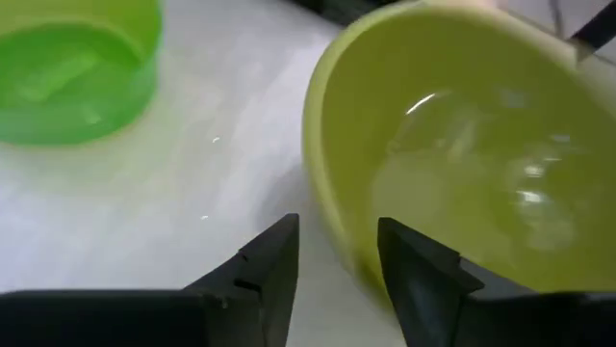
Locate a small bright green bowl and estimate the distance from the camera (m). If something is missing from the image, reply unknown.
66,66, 0.18 m
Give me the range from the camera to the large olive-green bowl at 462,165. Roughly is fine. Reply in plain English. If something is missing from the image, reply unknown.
Looking through the camera, the large olive-green bowl at 462,165 is about 0.19 m away.
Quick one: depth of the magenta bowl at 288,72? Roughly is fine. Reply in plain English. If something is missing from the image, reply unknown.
unknown
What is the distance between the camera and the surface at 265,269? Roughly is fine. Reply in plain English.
From where the picture was taken, the surface at 265,269 is about 0.07 m away.
